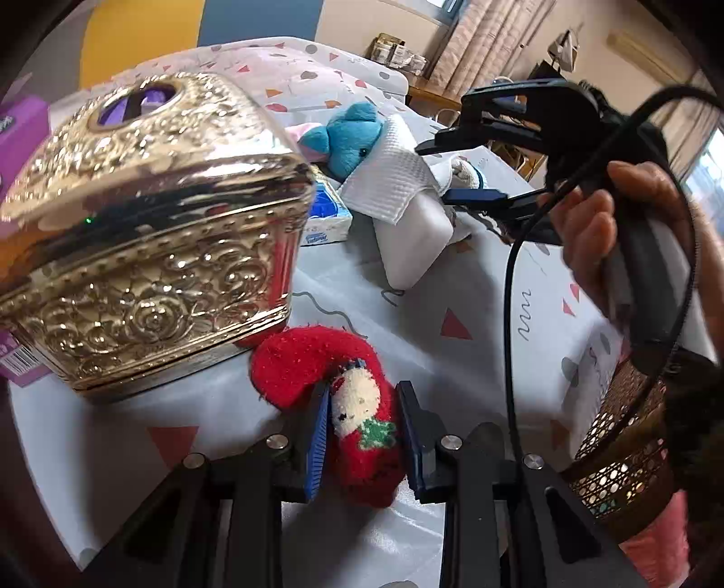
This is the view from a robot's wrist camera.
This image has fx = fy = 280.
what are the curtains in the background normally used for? They're used to cover windows, blocking light and giving privacy.
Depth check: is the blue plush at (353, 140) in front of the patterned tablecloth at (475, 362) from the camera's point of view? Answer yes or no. no
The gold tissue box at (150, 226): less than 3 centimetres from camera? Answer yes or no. no
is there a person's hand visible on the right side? Yes, a hand is holding a device on the right.
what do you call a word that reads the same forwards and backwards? It's called a palindrome.
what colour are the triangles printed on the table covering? Mostly red
